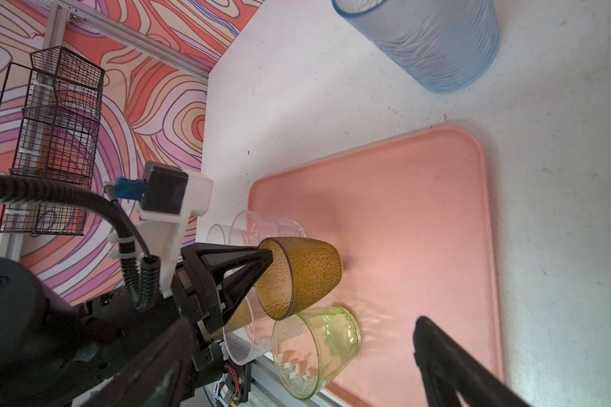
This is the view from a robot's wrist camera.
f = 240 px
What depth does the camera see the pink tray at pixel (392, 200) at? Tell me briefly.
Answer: 10.1 inches from the camera.
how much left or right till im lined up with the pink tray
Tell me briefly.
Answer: Something like 4.2 inches to the right.
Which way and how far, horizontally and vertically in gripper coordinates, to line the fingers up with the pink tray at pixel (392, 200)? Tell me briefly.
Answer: You'd move 4.2 inches to the right and 1.3 inches down.
